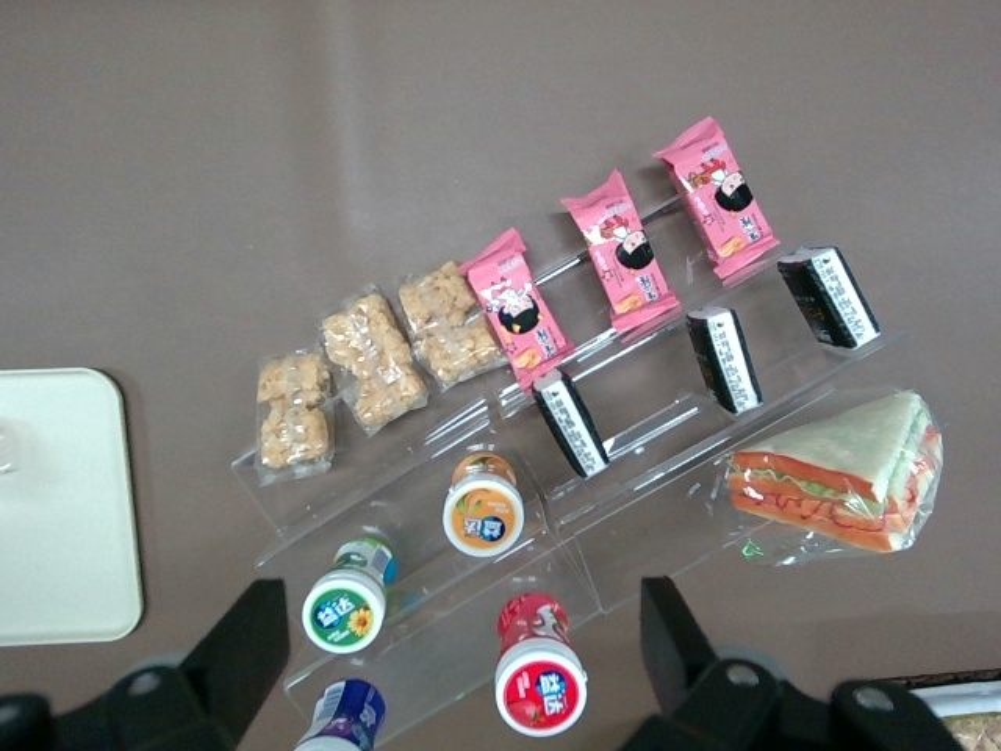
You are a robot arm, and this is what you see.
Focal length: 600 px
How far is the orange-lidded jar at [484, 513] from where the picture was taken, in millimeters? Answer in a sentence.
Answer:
In camera coordinates, the orange-lidded jar at [484, 513] has a depth of 411 mm.
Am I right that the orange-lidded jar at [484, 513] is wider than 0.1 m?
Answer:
nope
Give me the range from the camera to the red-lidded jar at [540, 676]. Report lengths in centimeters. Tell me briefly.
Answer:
The red-lidded jar at [540, 676] sits 35.7 cm from the camera.
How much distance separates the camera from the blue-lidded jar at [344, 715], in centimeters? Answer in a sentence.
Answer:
The blue-lidded jar at [344, 715] is at a depth of 39.7 cm.
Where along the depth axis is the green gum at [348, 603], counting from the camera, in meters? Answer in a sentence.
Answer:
Relative to the camera, the green gum at [348, 603] sits at a depth of 0.414 m.
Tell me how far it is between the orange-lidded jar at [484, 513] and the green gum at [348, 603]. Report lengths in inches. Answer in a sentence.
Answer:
The real-world distance between the orange-lidded jar at [484, 513] and the green gum at [348, 603] is approximately 4.4 in.
